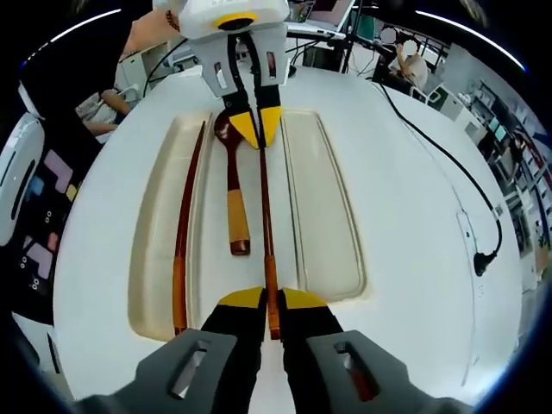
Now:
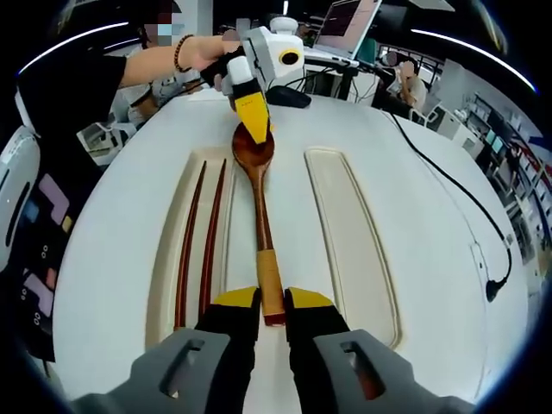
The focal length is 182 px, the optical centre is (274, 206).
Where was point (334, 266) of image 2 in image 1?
[295, 213]
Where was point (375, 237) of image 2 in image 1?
[343, 190]
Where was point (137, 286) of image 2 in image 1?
[125, 236]
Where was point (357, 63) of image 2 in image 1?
[343, 35]
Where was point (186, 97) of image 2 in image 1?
[178, 74]
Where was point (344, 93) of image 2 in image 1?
[336, 65]
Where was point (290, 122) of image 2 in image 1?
hidden
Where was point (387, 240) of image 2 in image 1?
[356, 194]
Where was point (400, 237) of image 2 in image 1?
[372, 193]
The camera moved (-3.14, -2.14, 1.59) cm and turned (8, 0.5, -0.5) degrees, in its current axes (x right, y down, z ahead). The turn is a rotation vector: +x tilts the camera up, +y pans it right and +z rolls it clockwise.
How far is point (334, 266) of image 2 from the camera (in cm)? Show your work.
In image 1: (295, 213)
Lens distortion: too large to triangulate
Depth by eye ≈ 13.5 cm
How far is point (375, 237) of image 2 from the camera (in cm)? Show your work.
In image 1: (343, 190)
Lens distortion: too large to triangulate
Depth by eye ≈ 15.4 cm
